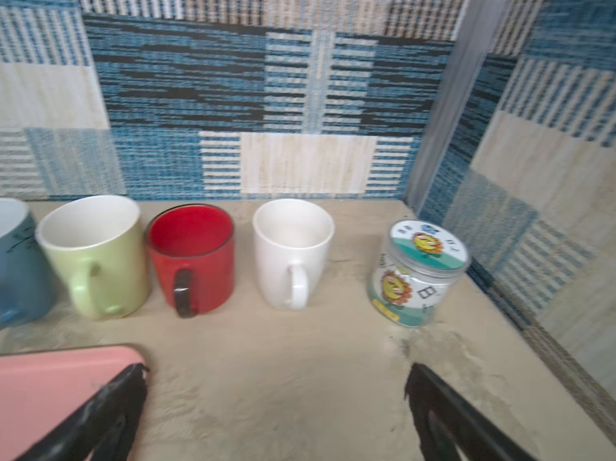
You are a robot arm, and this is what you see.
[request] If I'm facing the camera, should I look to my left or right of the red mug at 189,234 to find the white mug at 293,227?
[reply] Left.
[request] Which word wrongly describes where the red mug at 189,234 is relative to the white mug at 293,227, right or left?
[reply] Right.
